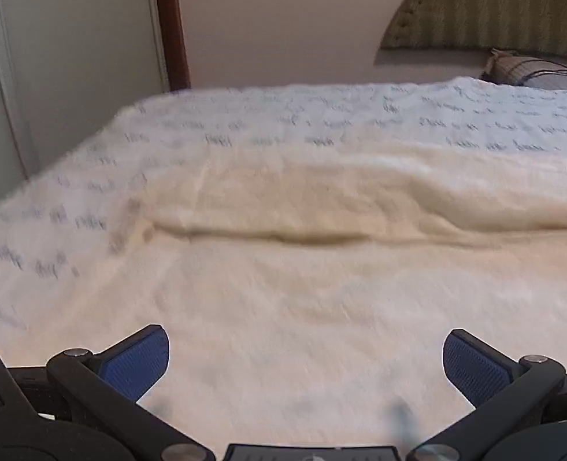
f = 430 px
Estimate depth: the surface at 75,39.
Roughly 37.1 in from the viewpoint.

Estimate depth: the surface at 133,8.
Roughly 47.5 in from the viewpoint.

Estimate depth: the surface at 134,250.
Roughly 12.3 in from the viewpoint.

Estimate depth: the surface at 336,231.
Roughly 11.3 in from the viewpoint.

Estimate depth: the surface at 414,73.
Roughly 53.7 in from the viewpoint.

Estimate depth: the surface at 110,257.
Roughly 12.0 in from the viewpoint.

